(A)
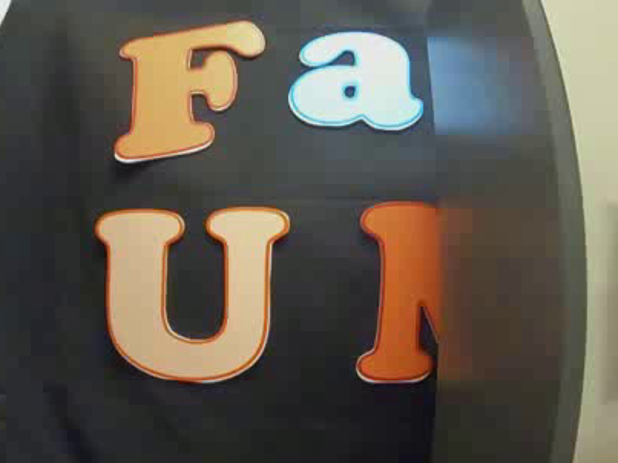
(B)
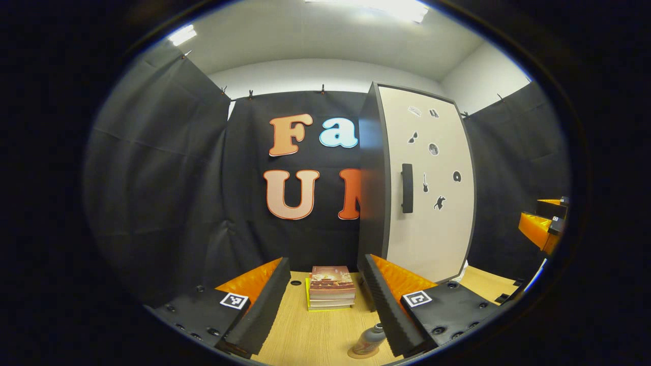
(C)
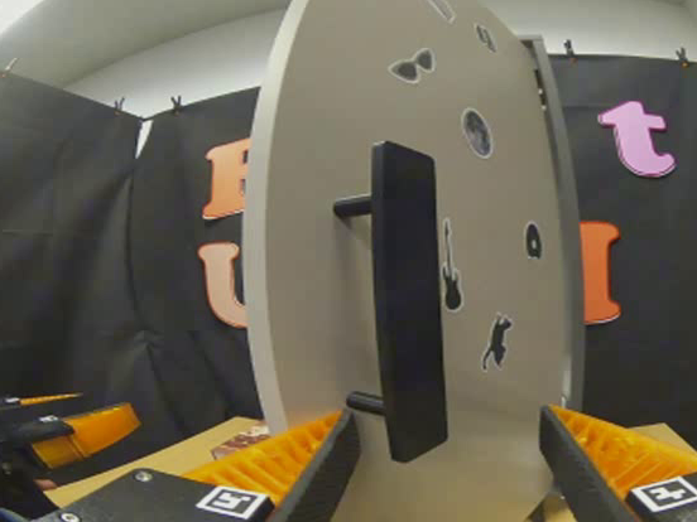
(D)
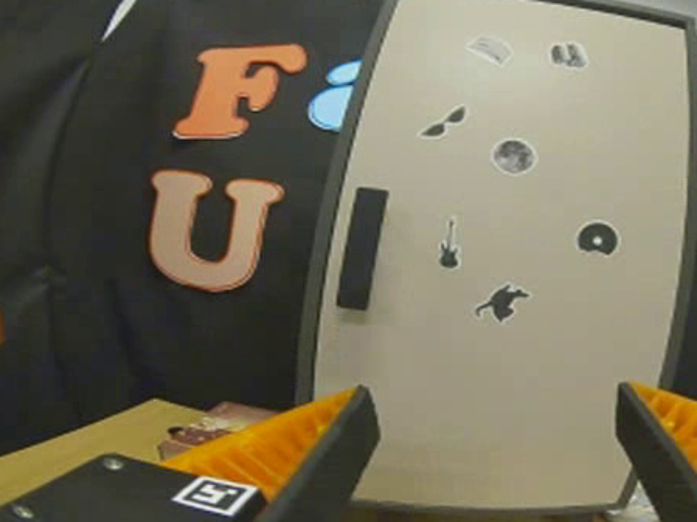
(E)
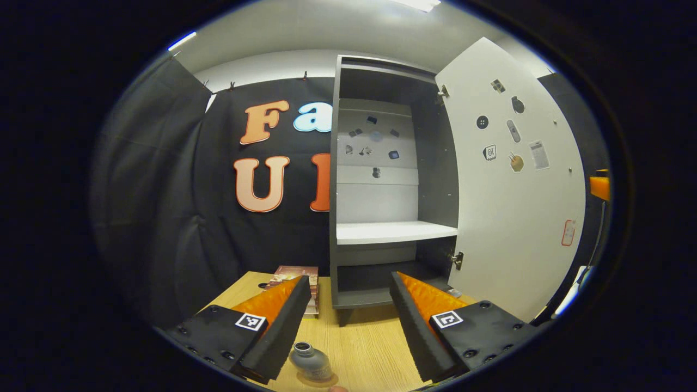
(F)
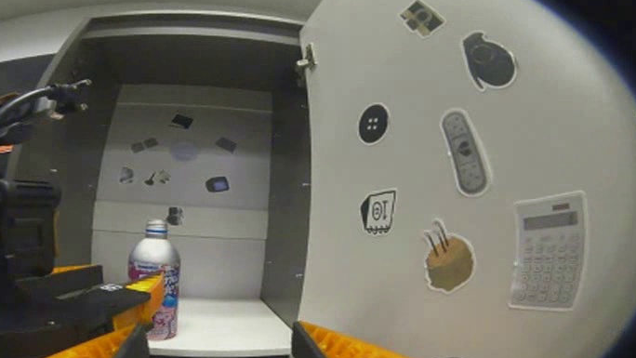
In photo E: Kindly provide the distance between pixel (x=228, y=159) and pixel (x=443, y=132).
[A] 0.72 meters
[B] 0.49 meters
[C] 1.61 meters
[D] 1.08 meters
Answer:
D
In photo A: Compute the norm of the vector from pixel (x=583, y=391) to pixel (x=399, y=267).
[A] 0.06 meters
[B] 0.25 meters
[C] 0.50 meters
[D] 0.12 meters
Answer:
C
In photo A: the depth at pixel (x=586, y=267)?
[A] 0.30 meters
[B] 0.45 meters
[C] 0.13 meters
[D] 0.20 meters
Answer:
A
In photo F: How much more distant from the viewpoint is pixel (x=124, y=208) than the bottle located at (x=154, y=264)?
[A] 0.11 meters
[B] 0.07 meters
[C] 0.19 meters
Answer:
C
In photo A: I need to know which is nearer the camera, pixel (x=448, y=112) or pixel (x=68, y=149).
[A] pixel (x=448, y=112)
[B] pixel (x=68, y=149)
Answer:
A
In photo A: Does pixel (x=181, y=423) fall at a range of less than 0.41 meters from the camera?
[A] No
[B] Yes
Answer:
A
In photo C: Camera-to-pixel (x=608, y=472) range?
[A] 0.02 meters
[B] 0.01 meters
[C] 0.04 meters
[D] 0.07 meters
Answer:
D
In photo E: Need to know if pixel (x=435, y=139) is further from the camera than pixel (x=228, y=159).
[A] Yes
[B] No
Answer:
B
